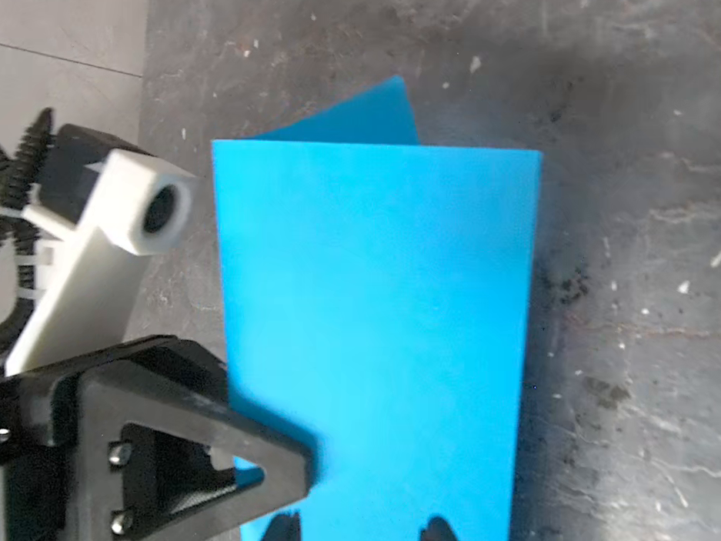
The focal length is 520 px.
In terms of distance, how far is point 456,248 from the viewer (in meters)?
0.146

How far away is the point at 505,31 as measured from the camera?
19.6 cm

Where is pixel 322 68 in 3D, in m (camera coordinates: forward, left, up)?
(0.293, 0.022, 0.109)

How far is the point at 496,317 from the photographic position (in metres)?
0.148

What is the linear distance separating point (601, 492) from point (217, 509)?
0.124 m

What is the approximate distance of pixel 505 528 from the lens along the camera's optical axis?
16.2 cm

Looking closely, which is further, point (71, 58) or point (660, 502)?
point (71, 58)

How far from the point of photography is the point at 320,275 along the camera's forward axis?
159 millimetres

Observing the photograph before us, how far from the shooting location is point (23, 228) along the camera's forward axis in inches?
7.32

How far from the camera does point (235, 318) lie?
0.169 meters

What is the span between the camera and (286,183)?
6.09 inches

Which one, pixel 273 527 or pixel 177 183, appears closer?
pixel 273 527

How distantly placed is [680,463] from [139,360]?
7.37 inches

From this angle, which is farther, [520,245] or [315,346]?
[315,346]

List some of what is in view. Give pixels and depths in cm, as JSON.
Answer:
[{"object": "sheet", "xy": [372, 300], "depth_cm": 15.6}]

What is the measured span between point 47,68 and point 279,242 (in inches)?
22.92

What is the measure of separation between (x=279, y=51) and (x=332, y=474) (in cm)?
25.5

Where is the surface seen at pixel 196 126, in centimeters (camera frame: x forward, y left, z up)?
(44.2, 14.2, 11.7)
